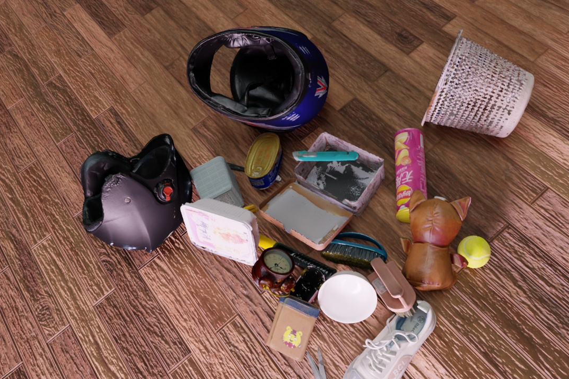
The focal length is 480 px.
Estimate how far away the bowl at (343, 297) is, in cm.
98.9
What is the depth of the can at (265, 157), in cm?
117.1
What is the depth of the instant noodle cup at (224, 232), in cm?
104.8
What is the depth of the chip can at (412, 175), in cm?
108.9
